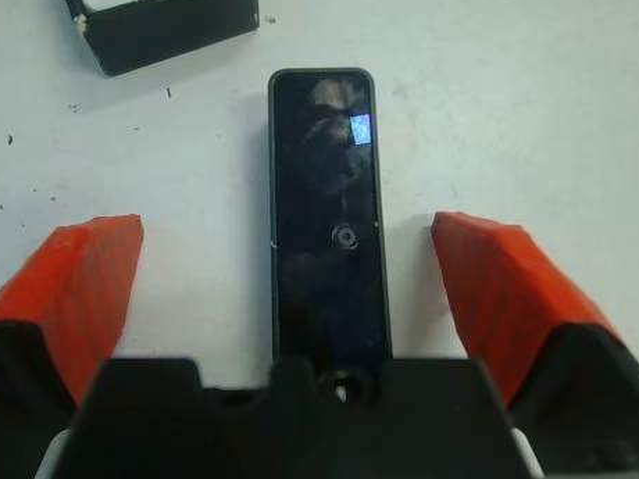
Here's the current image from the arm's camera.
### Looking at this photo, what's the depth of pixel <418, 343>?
11.5 cm

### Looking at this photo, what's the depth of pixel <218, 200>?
11.8 cm

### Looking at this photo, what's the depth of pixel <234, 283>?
11.4 cm

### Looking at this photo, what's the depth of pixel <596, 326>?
7.3 cm

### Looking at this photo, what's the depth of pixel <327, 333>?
9.8 cm

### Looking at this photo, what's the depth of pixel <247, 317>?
11.2 cm

